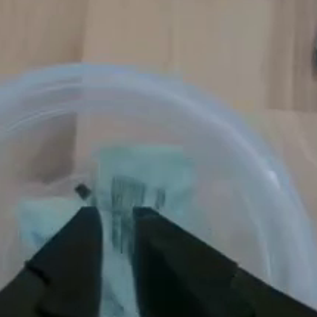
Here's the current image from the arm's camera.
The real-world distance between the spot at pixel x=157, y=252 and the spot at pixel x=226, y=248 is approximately 3.3 in.
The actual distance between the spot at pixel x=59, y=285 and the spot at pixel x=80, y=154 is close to 4.1 in.
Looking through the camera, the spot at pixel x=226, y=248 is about 6.5 in away.
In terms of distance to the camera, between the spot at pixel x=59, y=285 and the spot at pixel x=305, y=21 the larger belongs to the spot at pixel x=305, y=21.
